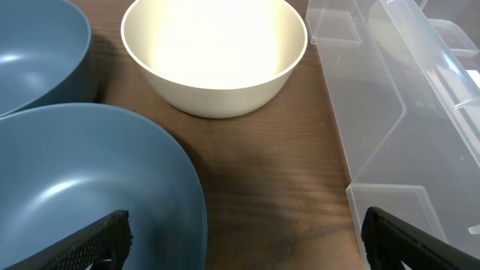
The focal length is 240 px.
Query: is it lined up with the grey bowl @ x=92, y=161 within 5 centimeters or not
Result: No
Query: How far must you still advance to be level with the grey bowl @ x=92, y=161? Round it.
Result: 9 centimeters
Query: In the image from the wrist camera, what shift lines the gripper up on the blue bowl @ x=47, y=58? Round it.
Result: Left by 21 centimeters, up by 3 centimeters
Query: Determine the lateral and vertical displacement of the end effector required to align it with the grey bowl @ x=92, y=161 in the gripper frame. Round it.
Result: Left by 12 centimeters, down by 3 centimeters
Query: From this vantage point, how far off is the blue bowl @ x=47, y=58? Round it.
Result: 26 centimeters
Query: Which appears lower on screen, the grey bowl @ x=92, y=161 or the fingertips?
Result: The fingertips
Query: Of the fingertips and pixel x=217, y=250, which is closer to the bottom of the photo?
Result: Pixel x=217, y=250
